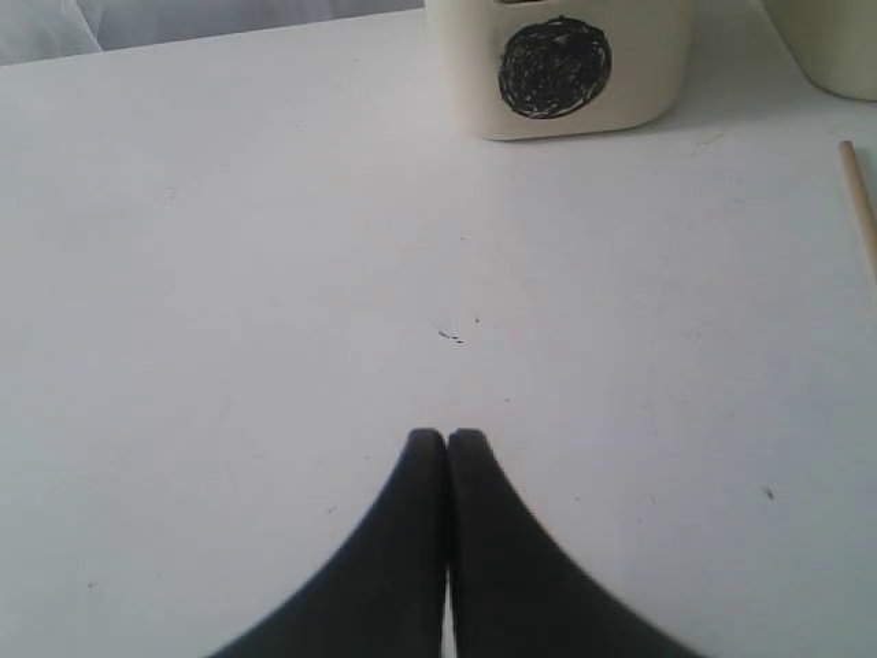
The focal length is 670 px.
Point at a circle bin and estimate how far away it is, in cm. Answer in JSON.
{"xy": [555, 69], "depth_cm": 38.9}
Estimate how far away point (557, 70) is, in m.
0.39
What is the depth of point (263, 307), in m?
0.36
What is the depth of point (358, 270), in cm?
37.2
